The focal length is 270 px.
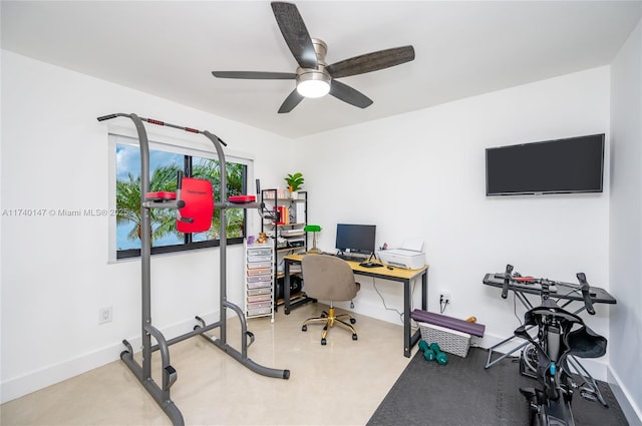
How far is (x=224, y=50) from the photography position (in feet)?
5.94

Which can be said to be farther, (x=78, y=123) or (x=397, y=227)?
(x=397, y=227)

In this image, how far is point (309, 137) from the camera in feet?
12.7

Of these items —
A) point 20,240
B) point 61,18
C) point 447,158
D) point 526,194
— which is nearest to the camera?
point 61,18

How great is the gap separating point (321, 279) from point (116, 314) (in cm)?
183

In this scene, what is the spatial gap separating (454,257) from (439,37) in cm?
195

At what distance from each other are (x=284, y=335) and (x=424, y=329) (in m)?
1.39

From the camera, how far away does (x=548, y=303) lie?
1.70 metres

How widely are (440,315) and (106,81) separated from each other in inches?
145

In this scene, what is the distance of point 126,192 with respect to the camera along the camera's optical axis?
8.19 ft

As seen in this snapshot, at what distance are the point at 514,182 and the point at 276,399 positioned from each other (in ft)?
8.40

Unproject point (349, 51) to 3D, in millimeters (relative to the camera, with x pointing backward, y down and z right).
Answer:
(-1820, -1109, 196)

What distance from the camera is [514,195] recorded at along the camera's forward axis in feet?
7.77

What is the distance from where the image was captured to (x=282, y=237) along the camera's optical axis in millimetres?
3602

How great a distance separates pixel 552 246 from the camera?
223cm

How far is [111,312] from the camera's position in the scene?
2.29 meters

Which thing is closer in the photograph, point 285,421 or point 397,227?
point 285,421

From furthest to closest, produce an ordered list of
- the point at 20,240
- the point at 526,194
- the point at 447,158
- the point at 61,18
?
1. the point at 447,158
2. the point at 526,194
3. the point at 20,240
4. the point at 61,18

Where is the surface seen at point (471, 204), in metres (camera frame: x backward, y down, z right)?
(-2.60, -0.08, 1.48)

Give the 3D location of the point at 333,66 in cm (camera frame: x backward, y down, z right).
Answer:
(-160, -89, 8)

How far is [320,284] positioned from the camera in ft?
8.76

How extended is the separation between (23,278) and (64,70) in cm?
158

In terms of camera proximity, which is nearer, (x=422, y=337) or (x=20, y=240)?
(x=20, y=240)
